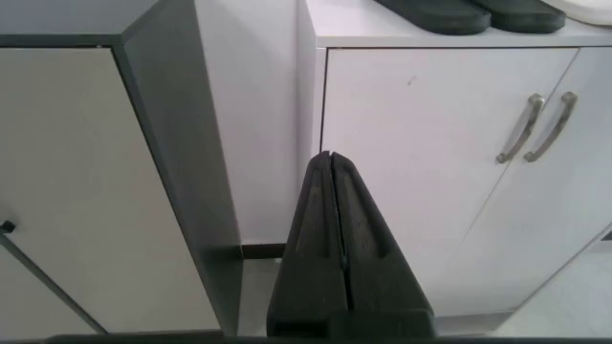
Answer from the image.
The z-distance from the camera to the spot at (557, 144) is 306mm.
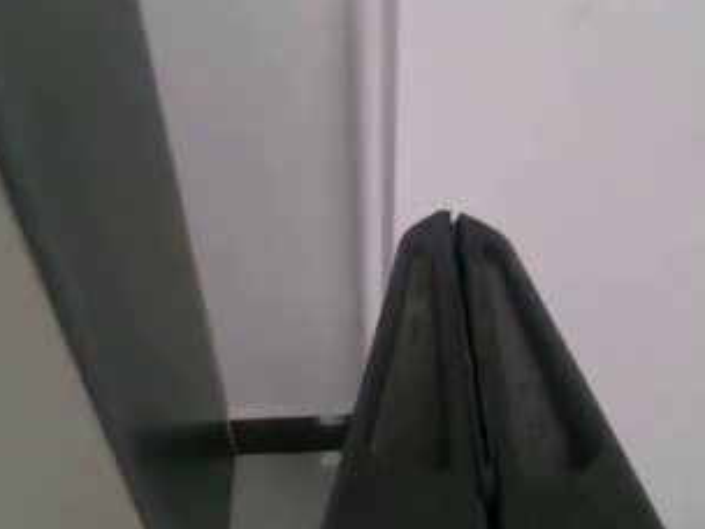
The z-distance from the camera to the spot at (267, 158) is 551mm.
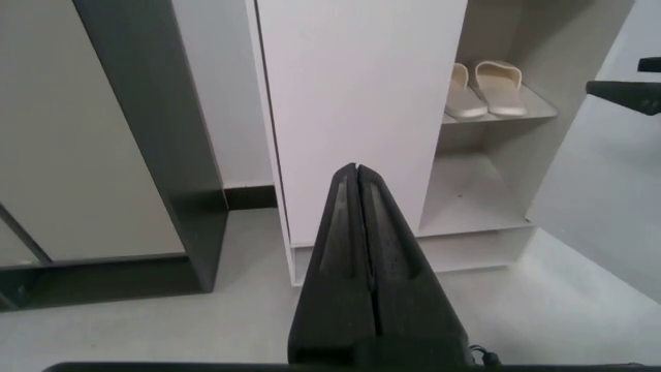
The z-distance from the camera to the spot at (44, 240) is 444mm.
